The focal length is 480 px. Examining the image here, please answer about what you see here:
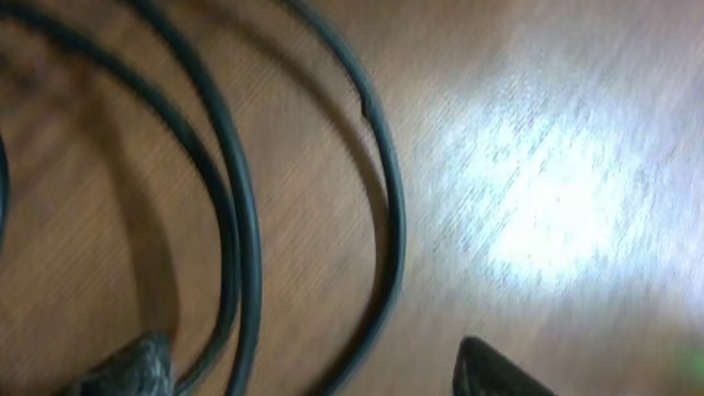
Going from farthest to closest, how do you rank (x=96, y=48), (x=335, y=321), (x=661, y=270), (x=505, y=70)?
(x=661, y=270), (x=505, y=70), (x=335, y=321), (x=96, y=48)

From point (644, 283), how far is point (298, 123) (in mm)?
168

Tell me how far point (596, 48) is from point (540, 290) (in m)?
0.109

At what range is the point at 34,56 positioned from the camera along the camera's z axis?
14.0 cm

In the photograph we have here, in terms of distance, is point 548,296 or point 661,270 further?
point 661,270

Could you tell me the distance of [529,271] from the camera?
19.5 cm

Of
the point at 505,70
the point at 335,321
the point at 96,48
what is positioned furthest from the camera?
the point at 505,70

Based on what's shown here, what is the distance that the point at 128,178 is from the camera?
0.484 feet

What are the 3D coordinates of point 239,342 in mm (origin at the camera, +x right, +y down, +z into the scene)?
(-37, 48, 155)

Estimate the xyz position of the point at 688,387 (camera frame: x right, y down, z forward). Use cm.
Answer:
(14.9, 8.5, 22.0)

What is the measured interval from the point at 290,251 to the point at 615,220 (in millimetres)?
143

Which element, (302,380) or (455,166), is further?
(455,166)

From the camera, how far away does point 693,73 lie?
0.231 metres

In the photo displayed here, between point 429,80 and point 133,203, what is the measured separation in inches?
4.59

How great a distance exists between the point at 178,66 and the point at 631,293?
0.207 meters

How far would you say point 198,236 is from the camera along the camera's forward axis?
15.4 cm

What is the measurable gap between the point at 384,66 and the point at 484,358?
0.121m

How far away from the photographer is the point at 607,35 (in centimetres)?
21.5

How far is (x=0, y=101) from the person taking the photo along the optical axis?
137 millimetres

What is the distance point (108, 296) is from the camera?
0.144 metres

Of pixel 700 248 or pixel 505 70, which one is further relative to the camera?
pixel 700 248

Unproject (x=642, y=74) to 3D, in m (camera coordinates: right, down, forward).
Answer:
(0.131, -0.056, 0.221)

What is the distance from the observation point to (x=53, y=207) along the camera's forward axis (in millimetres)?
140
